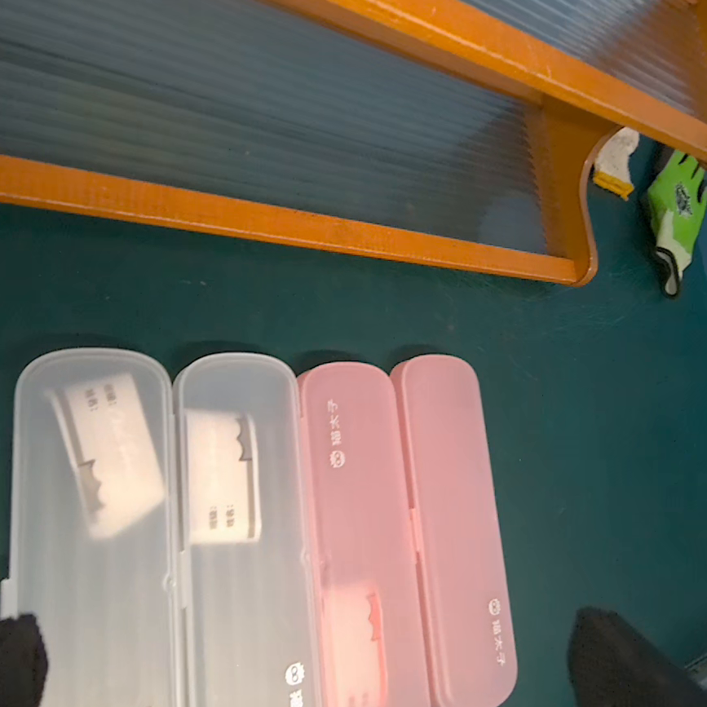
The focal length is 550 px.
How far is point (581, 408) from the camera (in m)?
0.477
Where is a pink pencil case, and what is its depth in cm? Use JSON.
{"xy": [462, 585], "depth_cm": 35.9}
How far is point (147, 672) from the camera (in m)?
0.250
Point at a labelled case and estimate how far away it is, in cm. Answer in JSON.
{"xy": [245, 581], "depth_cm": 28.4}
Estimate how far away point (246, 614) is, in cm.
28.0
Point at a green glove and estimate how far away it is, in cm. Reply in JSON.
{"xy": [674, 197], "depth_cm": 61.1}
